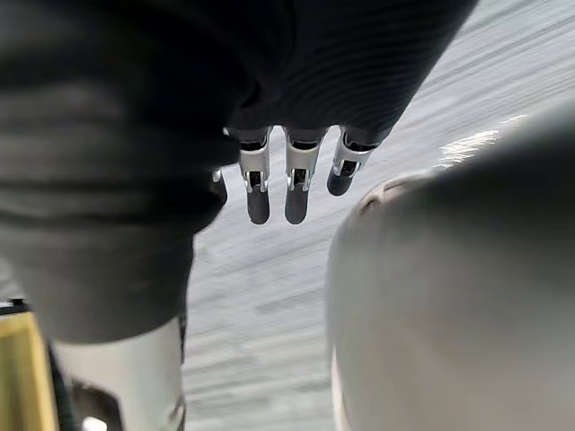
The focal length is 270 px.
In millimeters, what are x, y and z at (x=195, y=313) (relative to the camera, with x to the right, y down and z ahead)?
(-212, 225, 682)

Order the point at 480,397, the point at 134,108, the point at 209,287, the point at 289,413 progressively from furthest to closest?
the point at 209,287 → the point at 289,413 → the point at 480,397 → the point at 134,108

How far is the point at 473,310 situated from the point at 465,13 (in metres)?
0.130

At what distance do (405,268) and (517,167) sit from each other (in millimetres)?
107

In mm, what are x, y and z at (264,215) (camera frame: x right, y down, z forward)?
(-10, -6, 181)

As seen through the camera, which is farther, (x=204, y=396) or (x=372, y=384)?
(x=204, y=396)

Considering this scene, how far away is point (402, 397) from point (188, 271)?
0.143m

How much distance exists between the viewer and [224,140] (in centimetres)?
4.8

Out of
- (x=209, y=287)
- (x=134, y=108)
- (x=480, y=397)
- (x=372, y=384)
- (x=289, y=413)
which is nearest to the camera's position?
(x=134, y=108)

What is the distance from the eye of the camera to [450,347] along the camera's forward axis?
0.132 meters

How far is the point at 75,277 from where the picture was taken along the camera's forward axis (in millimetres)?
46

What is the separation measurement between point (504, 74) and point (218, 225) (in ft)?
2.074

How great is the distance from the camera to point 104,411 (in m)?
0.054

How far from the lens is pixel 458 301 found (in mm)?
136

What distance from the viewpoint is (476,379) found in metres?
0.123

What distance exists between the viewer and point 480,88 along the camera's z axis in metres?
0.468

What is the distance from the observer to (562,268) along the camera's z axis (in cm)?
12.1

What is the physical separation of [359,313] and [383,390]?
0.045 m

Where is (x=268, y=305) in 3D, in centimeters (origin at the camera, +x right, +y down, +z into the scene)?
(-2.5, 18.0, 60.1)

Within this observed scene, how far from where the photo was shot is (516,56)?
0.449 m

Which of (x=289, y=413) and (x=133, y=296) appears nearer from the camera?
(x=133, y=296)

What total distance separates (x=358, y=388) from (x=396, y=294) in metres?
0.065

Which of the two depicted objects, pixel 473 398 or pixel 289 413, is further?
pixel 289 413
